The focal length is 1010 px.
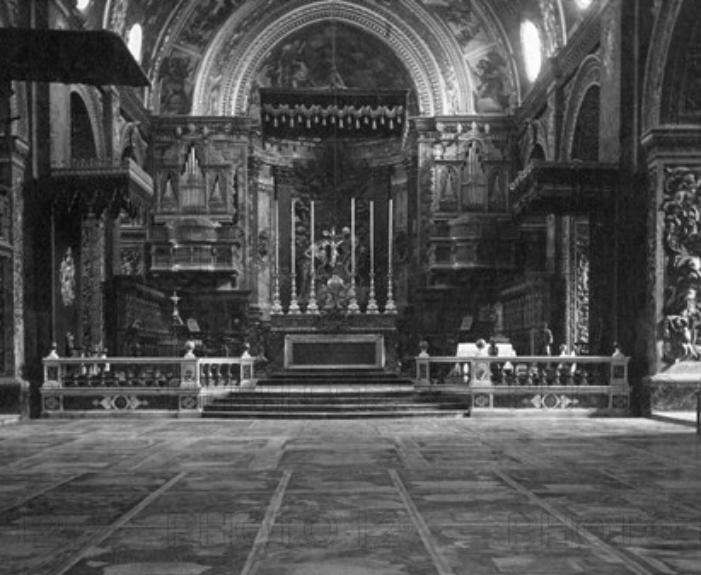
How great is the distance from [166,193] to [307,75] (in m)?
5.71

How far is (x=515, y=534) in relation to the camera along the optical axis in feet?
19.3

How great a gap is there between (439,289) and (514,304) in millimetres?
2478

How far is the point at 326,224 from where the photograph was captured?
3011 cm

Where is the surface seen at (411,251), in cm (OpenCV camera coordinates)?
(175, -103, 2873)

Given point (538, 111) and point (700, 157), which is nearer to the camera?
point (700, 157)

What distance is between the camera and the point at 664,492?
7.64 meters

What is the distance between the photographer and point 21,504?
7.06 m

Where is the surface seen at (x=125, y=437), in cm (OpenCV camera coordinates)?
(-281, 187, 1257)

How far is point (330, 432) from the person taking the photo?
43.6 feet

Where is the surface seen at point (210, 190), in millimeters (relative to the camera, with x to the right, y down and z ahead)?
(-3814, -2651, 27261)

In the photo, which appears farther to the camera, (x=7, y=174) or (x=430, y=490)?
(x=7, y=174)

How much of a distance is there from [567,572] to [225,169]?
23327mm

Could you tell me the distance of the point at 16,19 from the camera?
53.4 feet

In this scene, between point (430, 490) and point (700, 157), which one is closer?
point (430, 490)

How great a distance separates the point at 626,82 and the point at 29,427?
429 inches

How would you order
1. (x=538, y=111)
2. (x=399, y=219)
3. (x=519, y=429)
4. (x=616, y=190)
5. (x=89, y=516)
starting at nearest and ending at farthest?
1. (x=89, y=516)
2. (x=519, y=429)
3. (x=616, y=190)
4. (x=538, y=111)
5. (x=399, y=219)

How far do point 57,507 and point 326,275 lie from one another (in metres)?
22.1

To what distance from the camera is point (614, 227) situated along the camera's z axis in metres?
16.8

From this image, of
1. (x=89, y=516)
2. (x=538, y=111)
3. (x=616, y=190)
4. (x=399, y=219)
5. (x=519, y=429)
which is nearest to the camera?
(x=89, y=516)

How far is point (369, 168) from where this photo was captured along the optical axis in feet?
98.8

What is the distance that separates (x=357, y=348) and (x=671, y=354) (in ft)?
26.8

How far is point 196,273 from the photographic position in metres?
26.4
